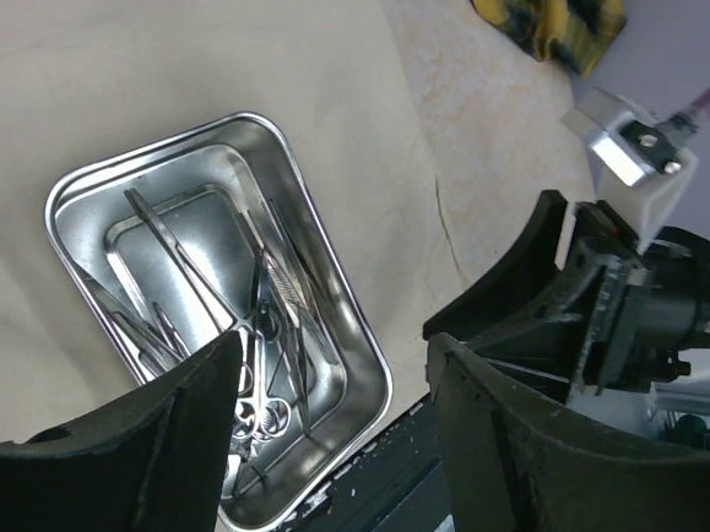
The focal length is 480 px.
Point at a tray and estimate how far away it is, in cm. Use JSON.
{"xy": [259, 273], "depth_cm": 35.2}
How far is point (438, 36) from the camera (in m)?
0.500
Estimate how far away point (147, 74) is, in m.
0.309
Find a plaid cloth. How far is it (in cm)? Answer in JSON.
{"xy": [569, 26], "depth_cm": 61.4}
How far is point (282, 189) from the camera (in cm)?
34.3
